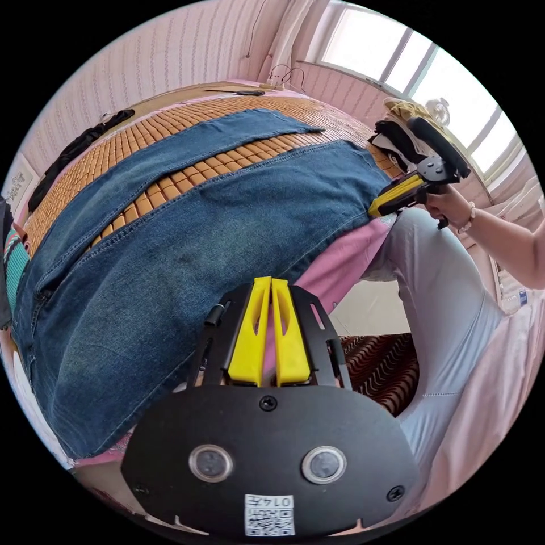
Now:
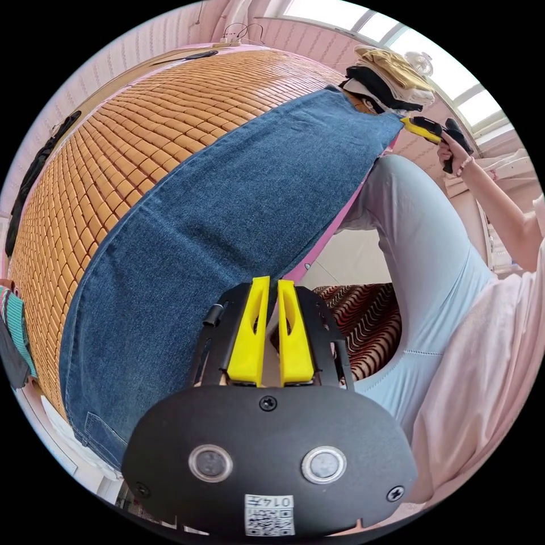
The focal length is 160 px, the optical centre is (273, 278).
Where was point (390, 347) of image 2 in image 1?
[406, 395]
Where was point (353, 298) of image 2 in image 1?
[368, 348]
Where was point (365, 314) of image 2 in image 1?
[380, 363]
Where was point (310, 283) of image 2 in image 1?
hidden
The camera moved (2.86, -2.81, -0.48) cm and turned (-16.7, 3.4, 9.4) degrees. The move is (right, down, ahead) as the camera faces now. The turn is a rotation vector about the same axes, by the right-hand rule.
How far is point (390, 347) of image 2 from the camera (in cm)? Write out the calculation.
In image 1: (406, 395)
Lens distortion: too large to triangulate
Estimated depth ~ 26.6 cm
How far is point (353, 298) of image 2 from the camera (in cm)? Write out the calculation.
In image 1: (368, 348)
Lens distortion: too large to triangulate
Estimated depth ~ 47.1 cm
